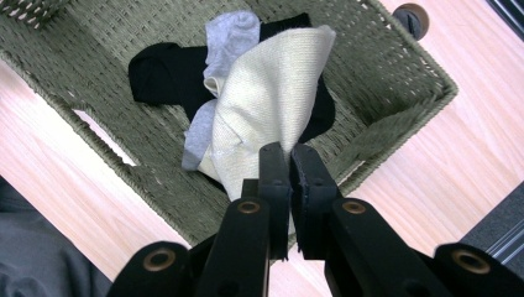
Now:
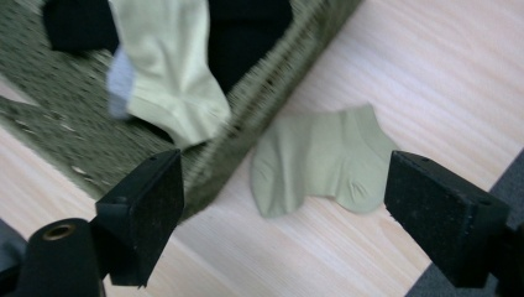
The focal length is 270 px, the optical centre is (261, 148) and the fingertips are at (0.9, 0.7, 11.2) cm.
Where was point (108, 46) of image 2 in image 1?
[183, 105]
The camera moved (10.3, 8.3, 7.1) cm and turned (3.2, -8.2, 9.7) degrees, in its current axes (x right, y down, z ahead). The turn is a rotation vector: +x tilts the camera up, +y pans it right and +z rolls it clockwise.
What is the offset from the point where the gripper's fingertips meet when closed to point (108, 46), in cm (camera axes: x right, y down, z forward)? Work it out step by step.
Same point in image 1: (183, 105)
Lens distortion: small
Corrected for the turn = (183, 105) rotated by (-3.2, 8.2, -9.7) degrees = (219, 131)
Disparity in x = 219 - 108 = 111 px
Pixels from centre = 219 - 261 = -42 px
Depth = (focal length · move right - pixels from centre · move ahead) / disparity = (270 · 10.3 - (-42) · 7.1) / 111 = (2781 - (-298.2)) / 111 = 3079.2 / 111 = 27.7 cm
Right of the camera ≈ -15.9 cm
Down from the camera ≈ -10.6 cm
Offset = (right, down, depth) - fingertips = (-15.9, -10.6, 27.7) - (0.9, 0.7, 11.2) = (-16.8, -11.3, 16.5) cm
Between the fingers? no
